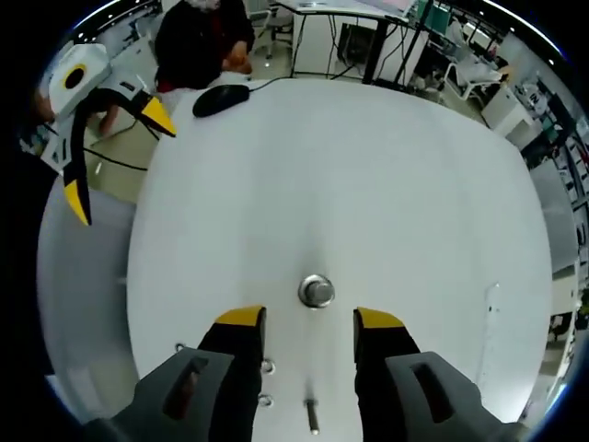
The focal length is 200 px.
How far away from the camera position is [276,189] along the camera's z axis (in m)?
0.236

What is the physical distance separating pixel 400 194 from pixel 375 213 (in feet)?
0.175

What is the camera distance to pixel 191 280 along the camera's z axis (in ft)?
0.645

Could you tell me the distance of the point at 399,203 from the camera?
23.8 cm

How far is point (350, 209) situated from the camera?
23.2 cm

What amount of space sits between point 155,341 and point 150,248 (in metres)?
0.126

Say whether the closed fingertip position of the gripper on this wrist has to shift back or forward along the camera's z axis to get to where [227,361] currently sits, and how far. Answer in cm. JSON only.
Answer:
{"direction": "back", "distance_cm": 6.7}

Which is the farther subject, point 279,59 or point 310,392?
point 279,59

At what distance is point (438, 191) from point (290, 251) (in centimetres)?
24.4

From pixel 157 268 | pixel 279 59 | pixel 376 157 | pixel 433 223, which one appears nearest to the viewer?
pixel 157 268

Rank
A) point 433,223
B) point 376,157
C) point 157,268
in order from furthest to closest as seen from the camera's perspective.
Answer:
point 376,157
point 433,223
point 157,268

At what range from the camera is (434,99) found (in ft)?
4.412

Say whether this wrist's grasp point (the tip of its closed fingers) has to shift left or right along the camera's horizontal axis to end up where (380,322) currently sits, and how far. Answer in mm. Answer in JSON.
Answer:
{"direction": "right", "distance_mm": 34}

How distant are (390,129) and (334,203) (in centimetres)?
18.6

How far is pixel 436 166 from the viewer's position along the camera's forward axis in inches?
10.46

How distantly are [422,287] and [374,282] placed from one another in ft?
0.236

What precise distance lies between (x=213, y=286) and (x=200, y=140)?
0.223m

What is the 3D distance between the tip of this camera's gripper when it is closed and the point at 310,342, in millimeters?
85

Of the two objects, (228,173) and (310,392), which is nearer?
(310,392)

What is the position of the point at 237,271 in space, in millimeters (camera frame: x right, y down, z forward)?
(-71, 50, 204)

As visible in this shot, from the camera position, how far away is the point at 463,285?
8.04 inches

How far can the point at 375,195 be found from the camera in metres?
0.240

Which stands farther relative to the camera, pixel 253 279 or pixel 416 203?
pixel 416 203

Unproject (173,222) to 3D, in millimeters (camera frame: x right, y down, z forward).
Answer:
(-169, -4, 217)

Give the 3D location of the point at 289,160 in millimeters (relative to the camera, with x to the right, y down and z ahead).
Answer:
(-16, -87, 250)

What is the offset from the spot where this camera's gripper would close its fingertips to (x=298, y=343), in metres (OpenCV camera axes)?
(-0.007, 0.065, 0.056)

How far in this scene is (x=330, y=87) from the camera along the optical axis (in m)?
0.312
